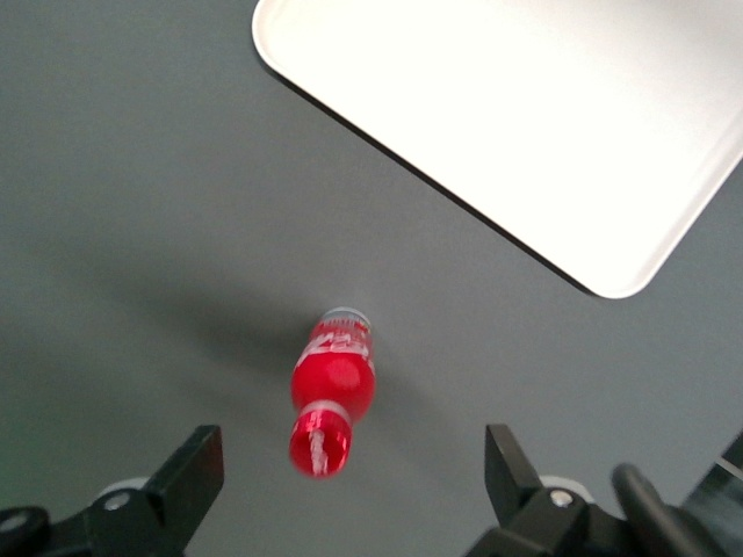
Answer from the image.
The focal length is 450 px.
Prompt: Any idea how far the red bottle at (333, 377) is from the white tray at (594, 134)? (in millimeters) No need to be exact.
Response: 275

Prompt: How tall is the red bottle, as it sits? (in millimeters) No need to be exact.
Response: 179

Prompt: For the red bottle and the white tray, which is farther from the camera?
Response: white tray

